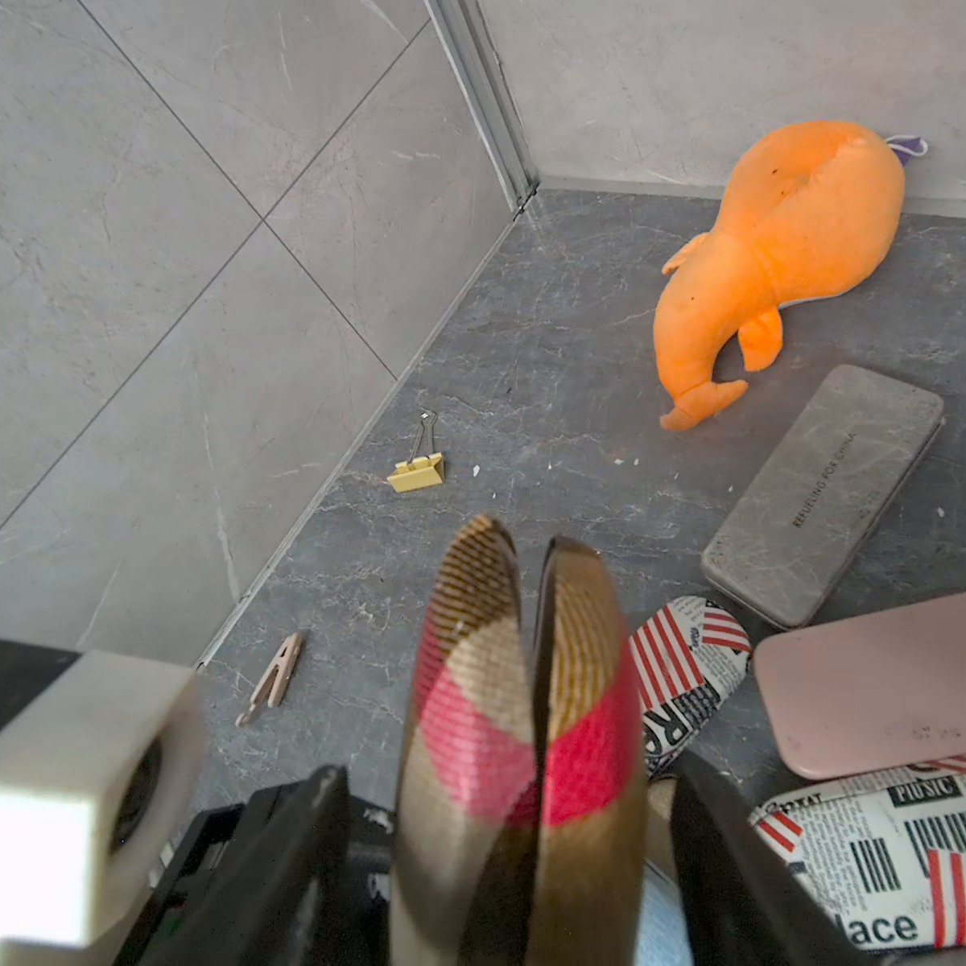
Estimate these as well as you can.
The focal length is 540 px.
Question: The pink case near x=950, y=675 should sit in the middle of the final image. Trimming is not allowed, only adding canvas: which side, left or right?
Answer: right

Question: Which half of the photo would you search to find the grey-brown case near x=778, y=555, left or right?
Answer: right

